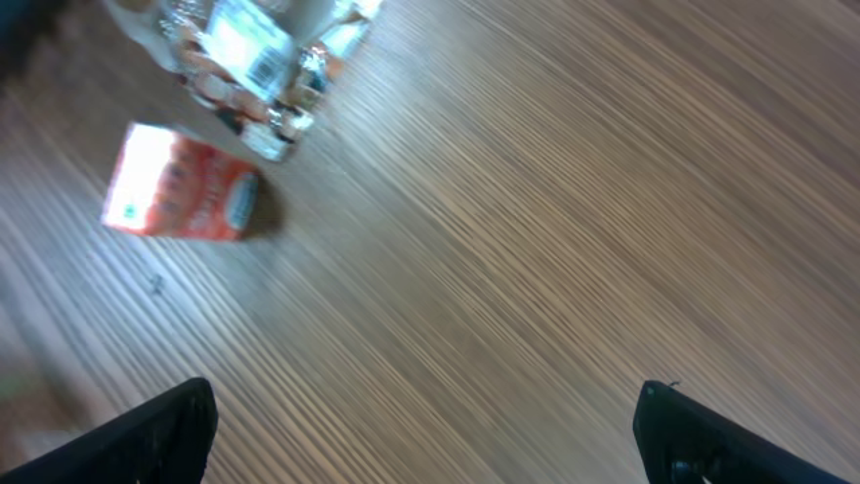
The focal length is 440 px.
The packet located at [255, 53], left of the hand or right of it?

left

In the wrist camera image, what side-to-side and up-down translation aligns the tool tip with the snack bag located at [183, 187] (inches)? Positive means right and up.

-4.8, +0.2

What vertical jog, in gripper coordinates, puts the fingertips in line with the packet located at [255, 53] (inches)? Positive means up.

+2.6

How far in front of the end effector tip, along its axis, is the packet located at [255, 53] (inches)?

7.8

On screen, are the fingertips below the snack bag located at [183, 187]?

yes

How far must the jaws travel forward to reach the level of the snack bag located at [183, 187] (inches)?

5.3

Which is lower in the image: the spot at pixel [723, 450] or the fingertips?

the spot at pixel [723, 450]

